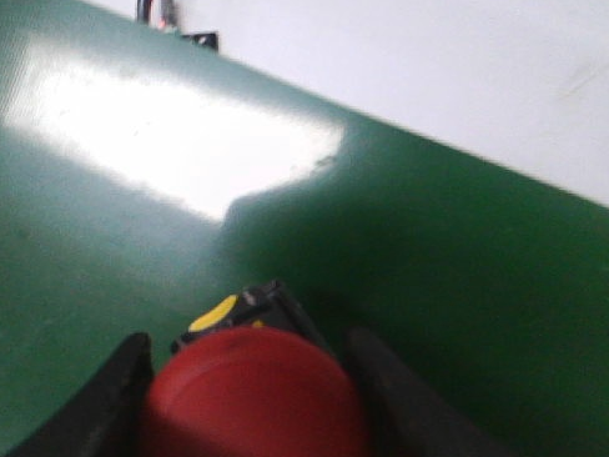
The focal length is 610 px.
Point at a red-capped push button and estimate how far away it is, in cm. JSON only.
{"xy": [256, 436], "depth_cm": 8.6}
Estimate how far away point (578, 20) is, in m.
0.26
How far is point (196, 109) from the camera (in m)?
0.20
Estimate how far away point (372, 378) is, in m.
0.09
